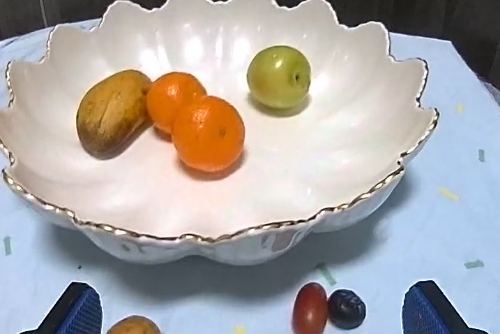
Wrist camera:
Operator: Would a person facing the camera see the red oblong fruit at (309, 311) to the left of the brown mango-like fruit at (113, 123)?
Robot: yes
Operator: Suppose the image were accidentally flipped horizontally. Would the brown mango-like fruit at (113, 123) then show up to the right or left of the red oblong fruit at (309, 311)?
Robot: right
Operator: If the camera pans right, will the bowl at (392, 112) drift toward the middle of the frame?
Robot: yes
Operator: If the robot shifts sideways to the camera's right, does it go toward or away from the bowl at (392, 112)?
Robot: toward
